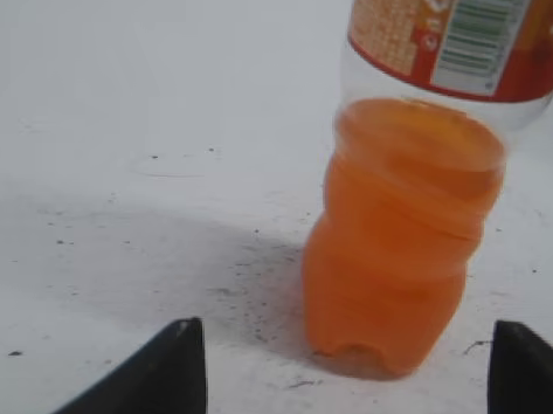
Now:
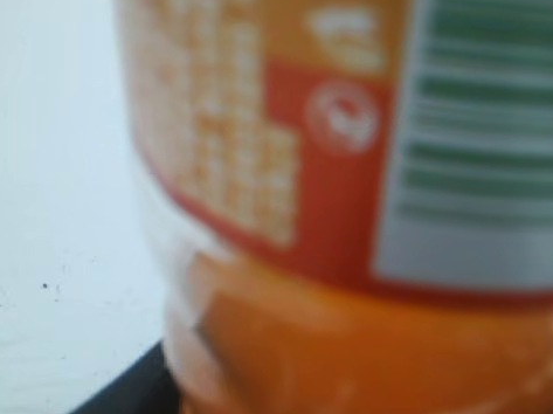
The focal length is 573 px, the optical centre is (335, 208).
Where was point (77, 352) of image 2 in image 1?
[250, 195]
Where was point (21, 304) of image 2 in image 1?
[216, 166]
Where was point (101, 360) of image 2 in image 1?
[263, 202]
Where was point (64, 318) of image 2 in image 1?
[241, 177]
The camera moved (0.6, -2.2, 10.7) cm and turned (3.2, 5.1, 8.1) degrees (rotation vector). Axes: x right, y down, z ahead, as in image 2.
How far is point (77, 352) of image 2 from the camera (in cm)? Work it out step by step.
Same point in image 1: (250, 195)
Lens distortion: small
Without the rotation = (250, 195) rotated by (-3.2, -5.1, -8.1) degrees = (198, 243)
Shift in x = 198 - 77 = 121 px
Pixels from centre = 198 - 335 = -137 px
Depth = (focal length · move right - pixels from centre · move ahead) / shift = (573 · 0.6 - (-137) · 10.7) / 121 = (343.8 - (-1465.9)) / 121 = 1809.7 / 121 = 15.0 cm
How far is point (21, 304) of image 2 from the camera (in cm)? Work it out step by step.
Same point in image 1: (216, 166)
Lens distortion: small
Without the rotation = (216, 166) rotated by (-3.2, -5.1, -8.1) degrees = (159, 219)
Shift in x = 159 - 21 = 138 px
Pixels from centre = 159 - 335 = -176 px
Depth = (focal length · move right - pixels from centre · move ahead) / shift = (573 · 0.6 - (-176) · 10.7) / 138 = (343.8 - (-1883.2)) / 138 = 2227 / 138 = 16.1 cm
